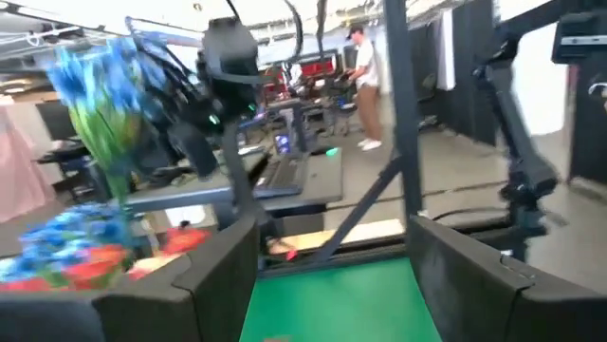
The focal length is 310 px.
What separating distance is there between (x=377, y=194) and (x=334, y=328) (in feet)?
0.886

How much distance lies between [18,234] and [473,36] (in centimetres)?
590.7

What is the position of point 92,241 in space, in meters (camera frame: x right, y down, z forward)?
(-0.295, 0.093, 0.420)

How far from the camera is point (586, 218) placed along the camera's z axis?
85.36 inches

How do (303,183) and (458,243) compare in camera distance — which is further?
(303,183)

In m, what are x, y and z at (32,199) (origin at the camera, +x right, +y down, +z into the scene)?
(-4.109, 0.390, 4.565)

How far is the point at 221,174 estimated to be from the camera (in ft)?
3.523

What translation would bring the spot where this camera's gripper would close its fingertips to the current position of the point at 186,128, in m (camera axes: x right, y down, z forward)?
(-0.139, -0.068, 0.220)

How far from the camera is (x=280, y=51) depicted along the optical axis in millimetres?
5090

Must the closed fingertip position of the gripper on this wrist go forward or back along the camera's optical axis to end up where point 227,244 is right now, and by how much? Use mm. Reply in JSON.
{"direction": "back", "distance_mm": 30}

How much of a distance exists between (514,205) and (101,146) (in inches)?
30.71

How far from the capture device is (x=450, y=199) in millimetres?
2716

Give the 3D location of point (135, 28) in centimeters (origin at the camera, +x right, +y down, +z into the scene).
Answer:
(-48.3, -41.2, 85.9)

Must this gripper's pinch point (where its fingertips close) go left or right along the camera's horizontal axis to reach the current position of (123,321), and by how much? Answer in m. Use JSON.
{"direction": "left", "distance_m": 0.034}

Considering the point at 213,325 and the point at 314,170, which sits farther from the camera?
the point at 314,170

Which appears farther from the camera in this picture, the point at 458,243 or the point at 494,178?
the point at 494,178

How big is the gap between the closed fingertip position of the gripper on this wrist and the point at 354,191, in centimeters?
313.3

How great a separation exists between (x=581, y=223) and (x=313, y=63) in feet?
12.960

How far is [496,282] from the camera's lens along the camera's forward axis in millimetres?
62

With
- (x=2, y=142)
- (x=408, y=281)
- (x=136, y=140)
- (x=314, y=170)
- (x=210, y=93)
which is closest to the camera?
(x=136, y=140)

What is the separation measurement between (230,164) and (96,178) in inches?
77.53

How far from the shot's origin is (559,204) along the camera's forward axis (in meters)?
2.398

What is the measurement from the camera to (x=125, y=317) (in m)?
0.040

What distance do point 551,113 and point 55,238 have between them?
4.267 metres

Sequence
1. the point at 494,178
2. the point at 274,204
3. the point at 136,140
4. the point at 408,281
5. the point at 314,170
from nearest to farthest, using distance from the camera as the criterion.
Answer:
the point at 136,140
the point at 408,281
the point at 274,204
the point at 314,170
the point at 494,178

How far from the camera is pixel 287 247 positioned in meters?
0.751

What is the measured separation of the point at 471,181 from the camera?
115.20 inches
